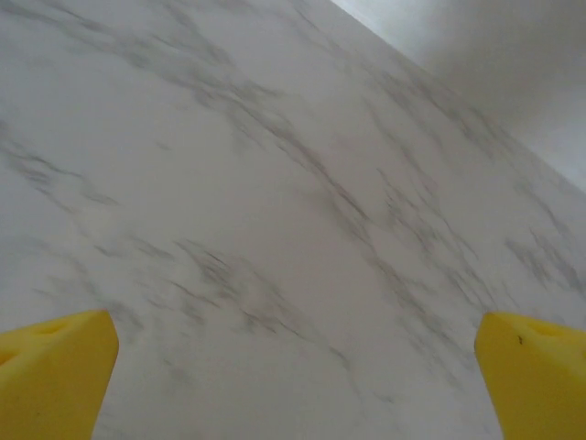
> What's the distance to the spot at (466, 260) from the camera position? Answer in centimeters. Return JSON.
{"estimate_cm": 31.9}
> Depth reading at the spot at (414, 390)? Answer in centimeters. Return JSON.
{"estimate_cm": 24.4}
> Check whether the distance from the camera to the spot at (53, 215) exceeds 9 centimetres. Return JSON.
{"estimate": true}
